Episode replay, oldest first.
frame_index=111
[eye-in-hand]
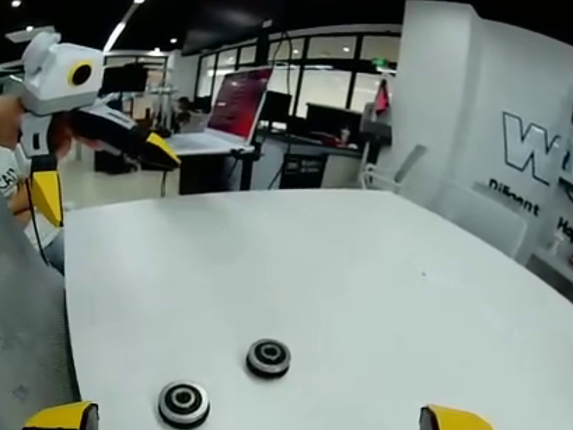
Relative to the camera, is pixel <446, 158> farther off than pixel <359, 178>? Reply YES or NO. NO
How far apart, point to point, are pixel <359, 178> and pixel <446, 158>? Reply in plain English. Between pixel <359, 178> and pixel <446, 158>, the distance is 2.6 feet.
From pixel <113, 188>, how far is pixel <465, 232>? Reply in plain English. The segment joining pixel <113, 188> and pixel <465, 232> has a length of 9.8 feet.
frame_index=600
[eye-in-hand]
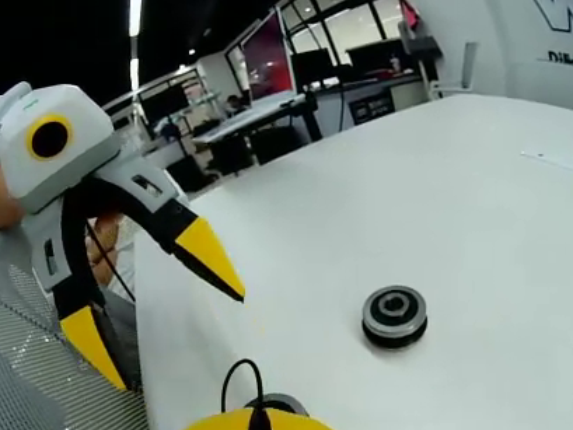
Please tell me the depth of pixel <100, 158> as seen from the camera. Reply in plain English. Pixel <100, 158> lies at roughly 0.5 feet from the camera.
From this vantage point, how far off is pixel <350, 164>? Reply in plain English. The camera's distance to pixel <350, 164> comes out to 1.6 feet.
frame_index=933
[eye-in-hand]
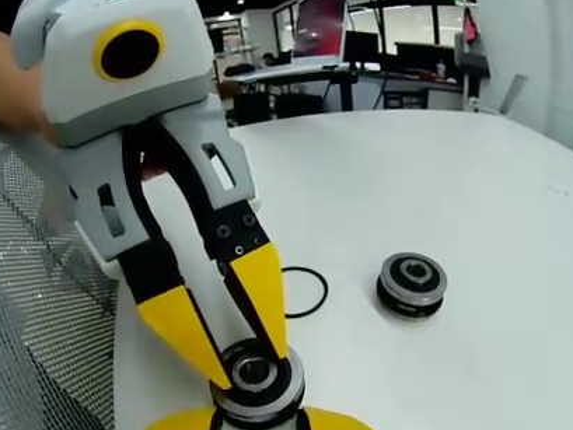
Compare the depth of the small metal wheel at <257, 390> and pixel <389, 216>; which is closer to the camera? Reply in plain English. Depth-wise, of the small metal wheel at <257, 390> and pixel <389, 216>, the nearer is the small metal wheel at <257, 390>.
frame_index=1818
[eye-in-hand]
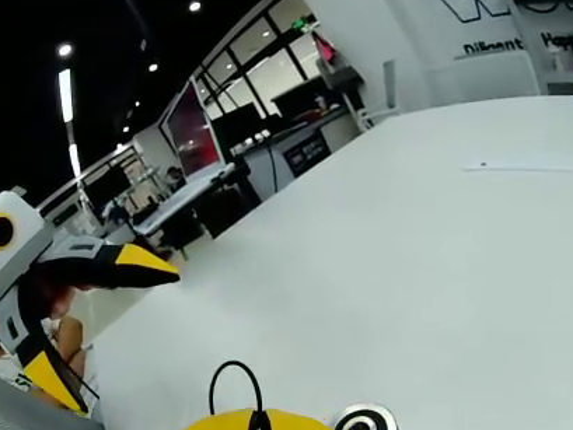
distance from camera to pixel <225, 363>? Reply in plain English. The distance from the camera to pixel <225, 363> is 0.8 feet.
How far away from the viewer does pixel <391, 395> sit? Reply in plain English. Looking through the camera, pixel <391, 395> is about 0.5 feet away.
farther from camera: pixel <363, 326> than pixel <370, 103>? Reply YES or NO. NO
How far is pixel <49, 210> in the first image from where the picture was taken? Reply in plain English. In camera coordinates, pixel <49, 210> in the first image has a depth of 0.6 feet.
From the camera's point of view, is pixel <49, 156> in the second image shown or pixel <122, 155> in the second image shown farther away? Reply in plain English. Out of pixel <122, 155> in the second image shown and pixel <49, 156> in the second image shown, the one further from the camera is pixel <122, 155> in the second image shown.
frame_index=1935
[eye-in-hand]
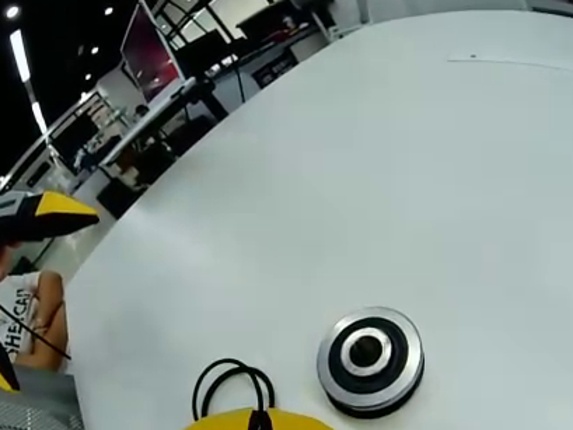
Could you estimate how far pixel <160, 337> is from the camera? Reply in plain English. Judging by eye, pixel <160, 337> is 0.6 feet from the camera.
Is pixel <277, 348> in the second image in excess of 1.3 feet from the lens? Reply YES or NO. NO
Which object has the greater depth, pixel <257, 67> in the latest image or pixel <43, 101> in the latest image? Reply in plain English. Of pixel <257, 67> in the latest image and pixel <43, 101> in the latest image, the more remote from the camera is pixel <43, 101> in the latest image.
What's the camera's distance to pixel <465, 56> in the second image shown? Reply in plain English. The camera sees pixel <465, 56> in the second image shown at a depth of 5.3 feet.
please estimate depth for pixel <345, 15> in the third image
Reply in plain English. In camera coordinates, pixel <345, 15> in the third image has a depth of 1.8 feet.
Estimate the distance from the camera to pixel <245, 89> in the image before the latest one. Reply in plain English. Pixel <245, 89> in the image before the latest one appears at a camera distance of 13.3 feet.
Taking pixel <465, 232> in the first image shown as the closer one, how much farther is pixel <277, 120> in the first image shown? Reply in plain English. Compared with pixel <465, 232> in the first image shown, pixel <277, 120> in the first image shown is farther from the lens by 5.6 feet.
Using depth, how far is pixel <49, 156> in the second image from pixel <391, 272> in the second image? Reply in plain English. The Euclidean distance from pixel <49, 156> in the second image to pixel <391, 272> in the second image measures 0.8 feet.
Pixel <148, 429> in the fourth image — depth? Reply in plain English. Seen from the camera, pixel <148, 429> in the fourth image lies at a depth of 0.7 feet.
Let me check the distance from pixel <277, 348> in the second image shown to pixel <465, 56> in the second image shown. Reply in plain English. The segment joining pixel <277, 348> in the second image shown and pixel <465, 56> in the second image shown has a length of 7.6 feet.
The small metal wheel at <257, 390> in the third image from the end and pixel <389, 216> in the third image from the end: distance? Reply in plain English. A straight line from the small metal wheel at <257, 390> in the third image from the end to pixel <389, 216> in the third image from the end would be 0.6 feet long.
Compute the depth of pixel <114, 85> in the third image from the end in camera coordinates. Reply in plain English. In camera coordinates, pixel <114, 85> in the third image from the end has a depth of 0.3 feet.
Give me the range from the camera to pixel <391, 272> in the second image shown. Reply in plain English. The distance between the lens and pixel <391, 272> in the second image shown is 0.7 feet.
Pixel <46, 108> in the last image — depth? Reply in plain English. Pixel <46, 108> in the last image is at a depth of 11.0 feet.
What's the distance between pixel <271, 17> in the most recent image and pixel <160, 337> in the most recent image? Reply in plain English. The 3D distance between pixel <271, 17> in the most recent image and pixel <160, 337> in the most recent image comes to 10.2 feet.
